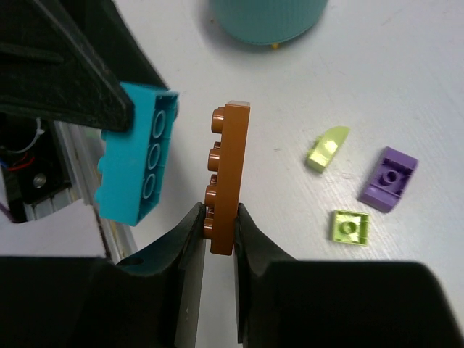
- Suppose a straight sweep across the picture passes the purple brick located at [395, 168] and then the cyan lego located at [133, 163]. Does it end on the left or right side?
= left
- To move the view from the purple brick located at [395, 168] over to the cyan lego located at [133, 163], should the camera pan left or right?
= left
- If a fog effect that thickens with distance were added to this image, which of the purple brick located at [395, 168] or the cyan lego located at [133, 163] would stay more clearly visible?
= the cyan lego
